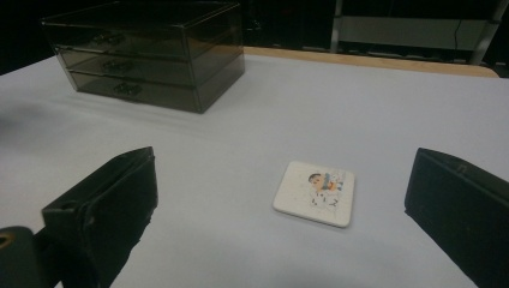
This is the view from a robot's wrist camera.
the card real width ... 5.8 centimeters
sensor-to-box at (153, 53) distance ... 30.2 centimeters
the card z-depth ... 21.3 centimeters
